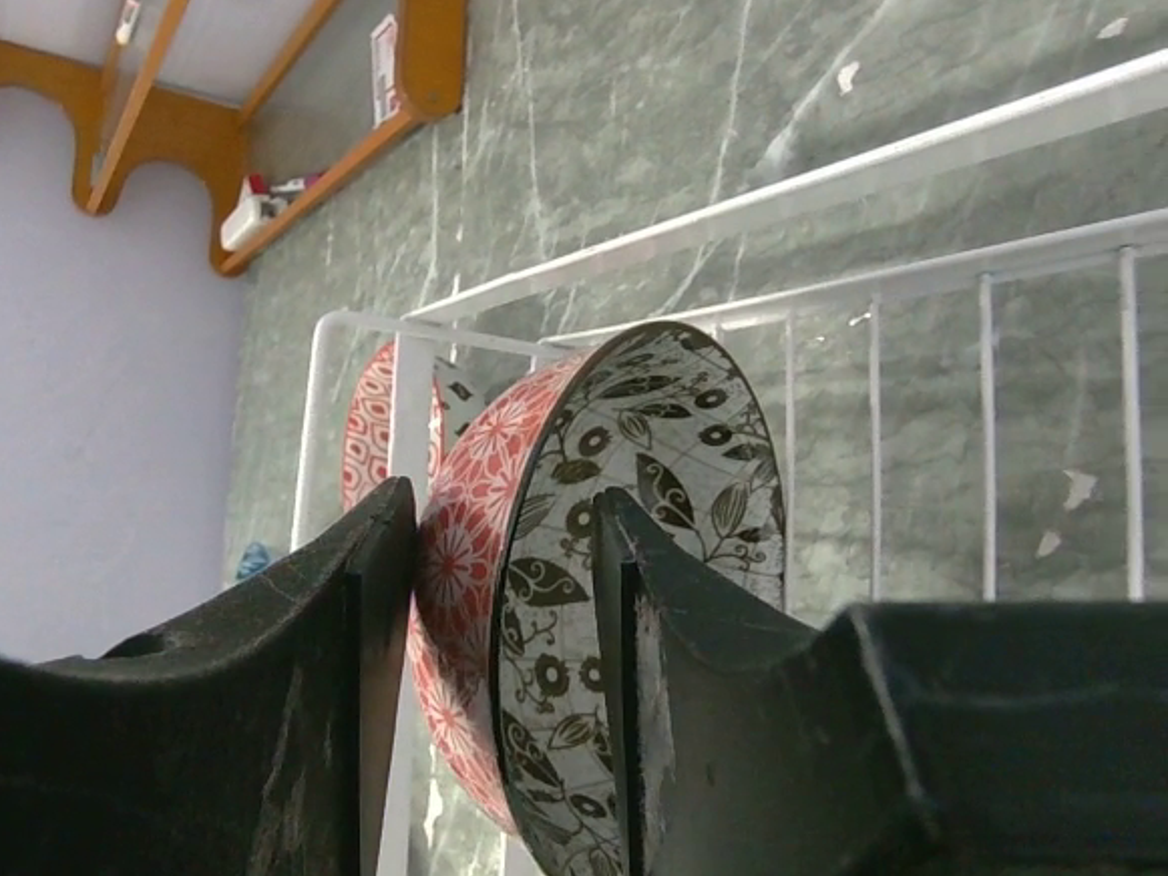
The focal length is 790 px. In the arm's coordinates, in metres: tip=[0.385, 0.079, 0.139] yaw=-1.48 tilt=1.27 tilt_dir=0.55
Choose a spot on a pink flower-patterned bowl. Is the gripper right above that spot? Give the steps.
Pink flower-patterned bowl: at (652, 414)
Spot straight below the gripper: (736, 498)
Error right in the picture ≈ -0.009 m
Error up in the picture ≈ 0.019 m
Picture right, in the arm's axes = (cos(yaw), sin(yaw)) = (cos(-1.48), sin(-1.48)) = (0.091, -0.996)
Picture up, in the arm's axes = (-sin(yaw), cos(yaw)) = (0.996, 0.091)
Move = error right * picture right + error up * picture up = -0.009 * (0.091, -0.996) + 0.019 * (0.996, 0.091) = (0.018, 0.011) m
New position = tip + move = (0.385, 0.079) + (0.018, 0.011) = (0.403, 0.090) m
Length of the move = sqrt(0.018^2 + 0.011^2) = 0.021 m
Lined up (within 0.02 m)? 0.021 >= 0.02, so no
